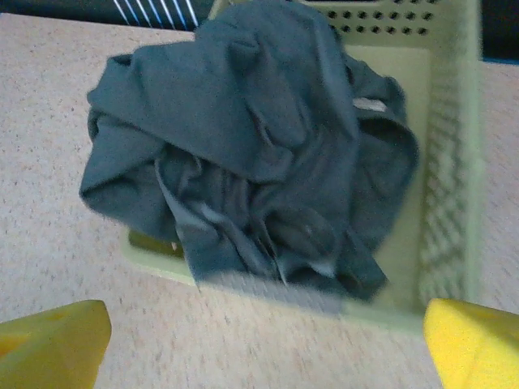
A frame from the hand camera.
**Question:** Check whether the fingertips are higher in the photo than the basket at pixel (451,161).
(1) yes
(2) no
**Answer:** 2

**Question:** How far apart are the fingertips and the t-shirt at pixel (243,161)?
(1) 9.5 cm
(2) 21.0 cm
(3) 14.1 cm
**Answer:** 3

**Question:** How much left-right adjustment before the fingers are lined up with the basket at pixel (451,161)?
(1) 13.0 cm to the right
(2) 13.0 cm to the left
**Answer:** 1

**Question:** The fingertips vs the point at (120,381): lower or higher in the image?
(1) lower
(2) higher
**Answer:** 2

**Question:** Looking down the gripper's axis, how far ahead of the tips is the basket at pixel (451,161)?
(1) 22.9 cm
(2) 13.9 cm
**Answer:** 2

